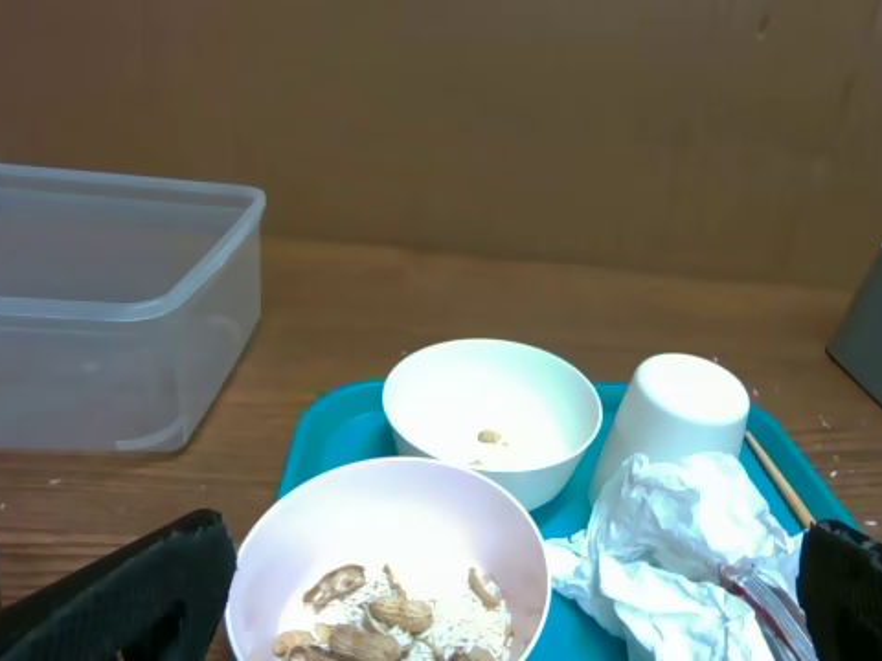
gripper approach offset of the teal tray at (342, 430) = 0.223 m
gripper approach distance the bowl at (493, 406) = 0.240 m
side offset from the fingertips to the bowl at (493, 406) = Left 0.015 m
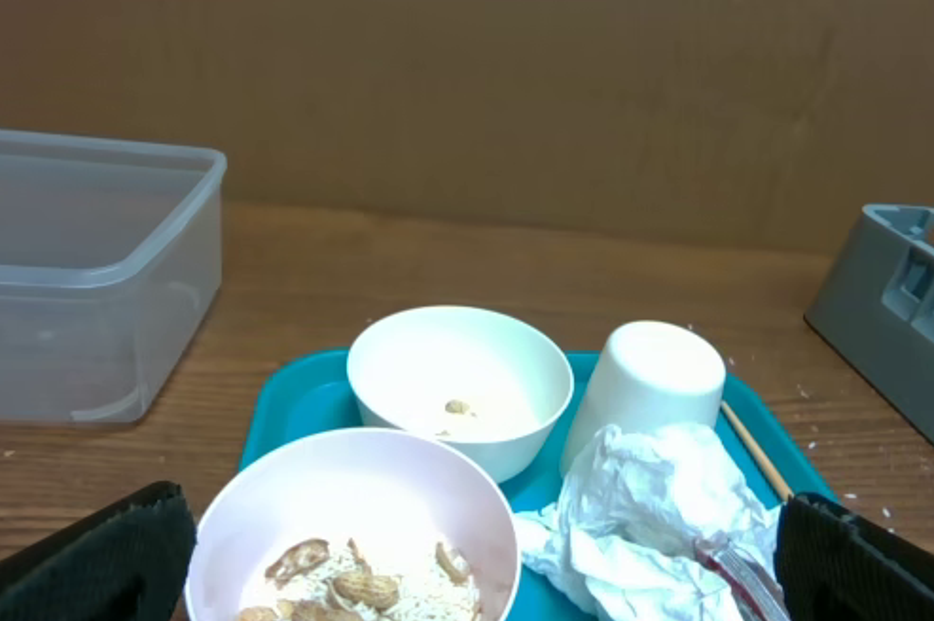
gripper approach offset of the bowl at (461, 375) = 0.240 m
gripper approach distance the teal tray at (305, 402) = 0.222 m
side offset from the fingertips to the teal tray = Left 0.104 m
